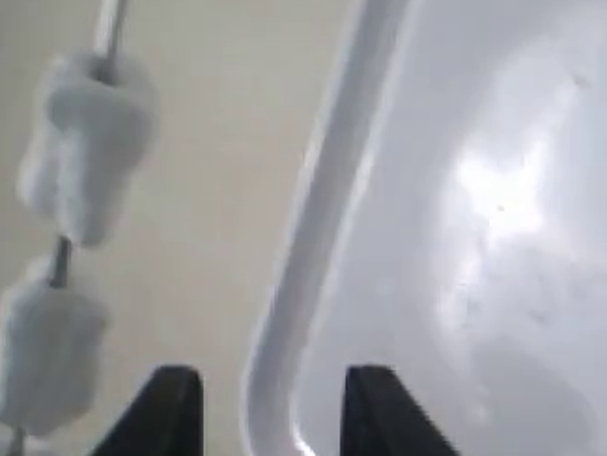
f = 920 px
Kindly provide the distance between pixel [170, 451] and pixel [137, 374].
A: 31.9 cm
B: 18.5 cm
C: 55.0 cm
A
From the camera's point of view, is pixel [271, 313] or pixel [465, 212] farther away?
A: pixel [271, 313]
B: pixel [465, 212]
A
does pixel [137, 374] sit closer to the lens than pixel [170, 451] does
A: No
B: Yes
A
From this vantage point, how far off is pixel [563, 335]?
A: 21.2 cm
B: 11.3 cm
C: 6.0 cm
A
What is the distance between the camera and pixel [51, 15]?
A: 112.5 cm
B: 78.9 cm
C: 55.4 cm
C
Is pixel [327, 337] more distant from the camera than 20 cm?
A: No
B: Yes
B
